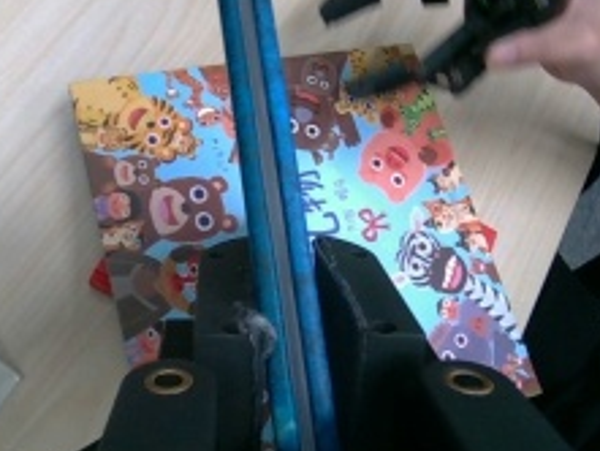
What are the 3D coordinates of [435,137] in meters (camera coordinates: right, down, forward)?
(0.097, -0.064, 0.445)

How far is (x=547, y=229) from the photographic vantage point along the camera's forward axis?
493 mm

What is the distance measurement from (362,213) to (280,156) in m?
0.318

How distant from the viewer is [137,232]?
0.351 meters

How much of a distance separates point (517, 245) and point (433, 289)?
0.374ft

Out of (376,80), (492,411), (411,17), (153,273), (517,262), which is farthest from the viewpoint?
(411,17)

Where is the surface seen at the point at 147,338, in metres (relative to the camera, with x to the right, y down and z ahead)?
(-0.089, 0.066, 0.334)

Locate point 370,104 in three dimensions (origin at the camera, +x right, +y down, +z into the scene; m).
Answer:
(0.049, -0.086, 0.435)

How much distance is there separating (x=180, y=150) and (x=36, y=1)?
0.526 feet

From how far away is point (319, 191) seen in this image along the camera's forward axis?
40.0cm

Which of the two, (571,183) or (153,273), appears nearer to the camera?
(153,273)

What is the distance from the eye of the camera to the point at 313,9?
484mm

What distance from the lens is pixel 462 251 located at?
1.379 feet

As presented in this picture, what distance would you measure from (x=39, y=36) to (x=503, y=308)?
1.220 ft

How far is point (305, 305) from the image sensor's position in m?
0.085

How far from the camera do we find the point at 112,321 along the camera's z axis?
0.361 meters

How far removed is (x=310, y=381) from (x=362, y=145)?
35.2cm

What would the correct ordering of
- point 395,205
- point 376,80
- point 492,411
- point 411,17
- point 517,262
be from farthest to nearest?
point 411,17, point 517,262, point 395,205, point 376,80, point 492,411

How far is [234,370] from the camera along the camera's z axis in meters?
0.078

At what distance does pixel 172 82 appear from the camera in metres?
0.391

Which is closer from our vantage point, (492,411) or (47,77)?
(492,411)

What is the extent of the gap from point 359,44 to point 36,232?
0.954ft
